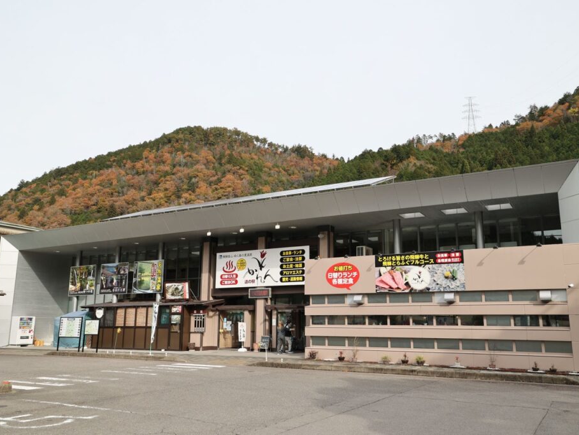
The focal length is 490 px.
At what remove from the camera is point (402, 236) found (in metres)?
28.4

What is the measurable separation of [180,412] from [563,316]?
15.4m

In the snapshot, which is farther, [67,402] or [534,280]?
[534,280]

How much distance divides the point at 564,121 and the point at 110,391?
246ft

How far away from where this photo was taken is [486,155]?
64.1 m

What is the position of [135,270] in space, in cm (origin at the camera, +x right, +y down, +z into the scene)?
(-1118, 381, 3594)

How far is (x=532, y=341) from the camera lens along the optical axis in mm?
19313

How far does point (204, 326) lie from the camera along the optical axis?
101 ft

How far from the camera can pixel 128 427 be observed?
8939mm

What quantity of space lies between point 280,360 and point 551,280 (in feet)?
40.1

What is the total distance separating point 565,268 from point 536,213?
266 inches

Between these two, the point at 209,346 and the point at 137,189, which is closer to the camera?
the point at 209,346

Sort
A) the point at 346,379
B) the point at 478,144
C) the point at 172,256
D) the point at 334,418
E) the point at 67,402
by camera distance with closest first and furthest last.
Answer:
the point at 334,418 → the point at 67,402 → the point at 346,379 → the point at 172,256 → the point at 478,144

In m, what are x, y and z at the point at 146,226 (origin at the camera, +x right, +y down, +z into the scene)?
(-9.40, 0.57, 32.66)

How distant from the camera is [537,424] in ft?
30.2

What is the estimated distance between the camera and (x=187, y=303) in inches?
1200

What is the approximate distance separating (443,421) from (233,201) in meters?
24.1

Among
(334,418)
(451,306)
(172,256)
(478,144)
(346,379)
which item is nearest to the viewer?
(334,418)

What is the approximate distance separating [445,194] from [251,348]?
15.0 metres

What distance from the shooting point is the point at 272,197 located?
29.9 metres

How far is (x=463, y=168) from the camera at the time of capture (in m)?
58.0

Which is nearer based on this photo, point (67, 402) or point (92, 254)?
point (67, 402)

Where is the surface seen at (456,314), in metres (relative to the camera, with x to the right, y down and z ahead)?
(7.11, 4.14, 21.06)
